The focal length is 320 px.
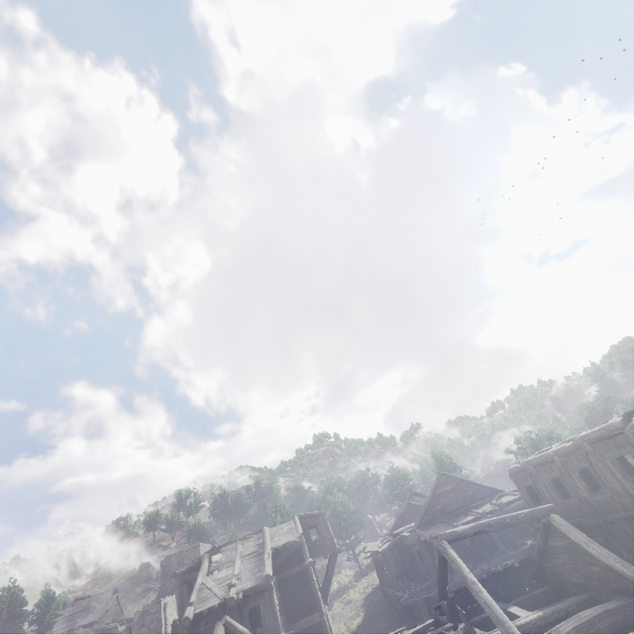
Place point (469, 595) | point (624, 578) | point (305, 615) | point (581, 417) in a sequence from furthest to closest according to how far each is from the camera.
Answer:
1. point (581, 417)
2. point (305, 615)
3. point (469, 595)
4. point (624, 578)

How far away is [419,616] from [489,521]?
1402 centimetres

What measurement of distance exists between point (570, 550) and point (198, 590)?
20675mm

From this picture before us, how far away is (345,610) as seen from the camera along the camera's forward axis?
30125 mm

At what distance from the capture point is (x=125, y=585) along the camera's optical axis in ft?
258

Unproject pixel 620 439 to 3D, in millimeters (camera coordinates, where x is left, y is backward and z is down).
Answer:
(-11786, -12305, 4749)

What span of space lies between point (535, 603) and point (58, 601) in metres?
79.2

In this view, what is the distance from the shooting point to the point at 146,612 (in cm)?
3002

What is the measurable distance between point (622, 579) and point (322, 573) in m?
47.4

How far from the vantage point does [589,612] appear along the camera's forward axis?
1027cm

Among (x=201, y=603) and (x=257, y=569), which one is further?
(x=257, y=569)

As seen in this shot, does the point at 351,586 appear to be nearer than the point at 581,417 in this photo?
Yes

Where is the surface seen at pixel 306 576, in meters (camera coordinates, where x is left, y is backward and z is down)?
(0.76, -23.30, 19.04)

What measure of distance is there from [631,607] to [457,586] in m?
13.6

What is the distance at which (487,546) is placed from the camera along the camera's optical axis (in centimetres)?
2391

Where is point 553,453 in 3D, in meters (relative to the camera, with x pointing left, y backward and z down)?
(-11.62, -15.59, 6.70)

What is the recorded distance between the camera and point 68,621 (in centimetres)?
3512

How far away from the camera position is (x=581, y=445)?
13.9m

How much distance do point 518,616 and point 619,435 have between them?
8048 millimetres

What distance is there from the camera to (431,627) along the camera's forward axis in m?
14.9

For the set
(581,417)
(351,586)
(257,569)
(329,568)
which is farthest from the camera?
(581,417)

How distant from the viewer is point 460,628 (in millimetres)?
11492

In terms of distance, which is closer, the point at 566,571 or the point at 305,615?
the point at 566,571
